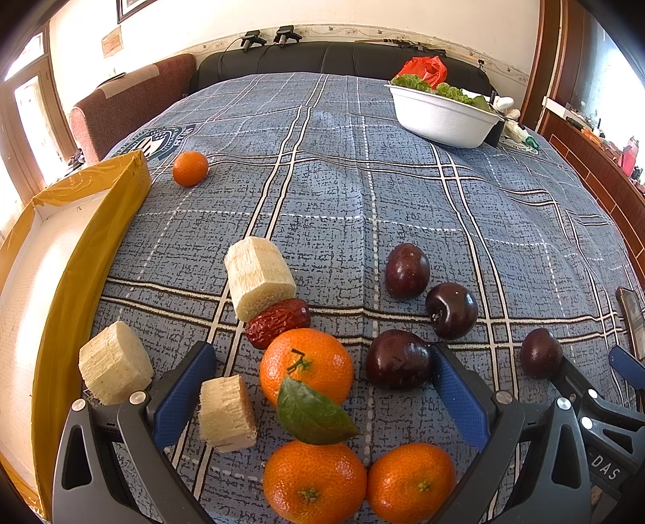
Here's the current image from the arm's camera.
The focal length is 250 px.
Q1. What's the camera depth reading for the surface at x=119, y=171? Report lengths in centimetres. Answer in JSON.
A1. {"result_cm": 18.6}

Q2. Is the surface at x=427, y=154 or is the surface at x=287, y=199 the farther one from the camera? Answer in JSON.
A2. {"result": "surface at x=427, y=154"}

Q3. Which of these is closer to the viewer: the surface at x=516, y=176 or the surface at x=185, y=338? Answer in JSON.
A3. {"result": "surface at x=185, y=338"}

Q4. Which is farther away in this picture, the surface at x=476, y=161 or the surface at x=509, y=335? Answer in JSON.
A4. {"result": "surface at x=476, y=161"}

Q5. How far is the surface at x=185, y=338 to the surface at x=287, y=199? Report lengths in centimetres. Answer in JSON.
A5. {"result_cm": 11.8}

